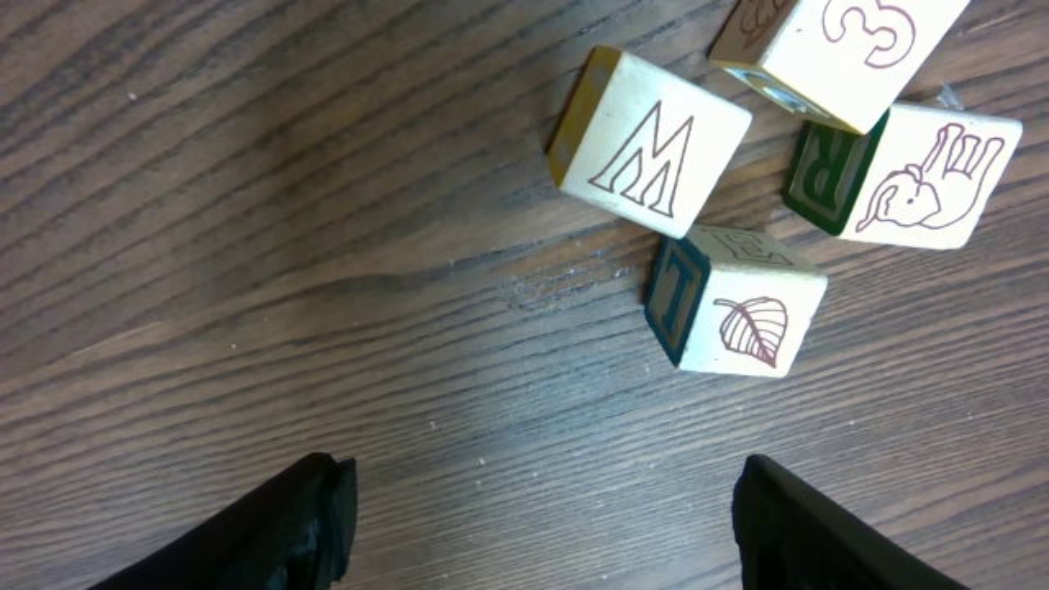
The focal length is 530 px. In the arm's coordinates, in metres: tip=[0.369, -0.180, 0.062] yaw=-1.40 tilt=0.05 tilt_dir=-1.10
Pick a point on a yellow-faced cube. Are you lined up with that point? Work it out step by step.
Yellow-faced cube: at (828, 54)
Where the gripper would land: (511, 311)
Error right in the image ≈ 0.061 m
Error up in the image ≈ 0.071 m
Image right, in the arm's axes = (cos(yaw), sin(yaw)) = (cos(-1.40), sin(-1.40)) = (0.170, -0.985)
Image up, in the arm's axes = (-sin(yaw), cos(yaw)) = (0.985, 0.170)
Move = error right × image right + error up × image up = 0.061 × (0.170, -0.985) + 0.071 × (0.985, 0.170) = (0.080, -0.048) m
Goal = tip + move = (0.369, -0.180) + (0.080, -0.048) = (0.449, -0.228) m
Length of the move = √(0.080² + (-0.048)²) = 0.093 m
Lined up (within 0.02 m)? 0.093 ≥ 0.02, so no
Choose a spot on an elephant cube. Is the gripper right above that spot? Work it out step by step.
Elephant cube: at (890, 187)
Where the gripper would land: (511, 311)
Error right in the image ≈ 0.082 m
Error up in the image ≈ 0.045 m
Image right, in the arm's axes = (cos(yaw), sin(yaw)) = (cos(-1.40), sin(-1.40)) = (0.170, -0.985)
Image up, in the arm's axes = (-sin(yaw), cos(yaw)) = (0.985, 0.170)
Move = error right × image right + error up × image up = 0.082 × (0.170, -0.985) + 0.045 × (0.985, 0.170) = (0.058, -0.073) m
Goal = tip + move = (0.369, -0.180) + (0.058, -0.073) = (0.427, -0.253) m
Length of the move = √(0.058² + (-0.073)²) = 0.093 m
Lined up (within 0.02 m)? 0.093 ≥ 0.02, so no
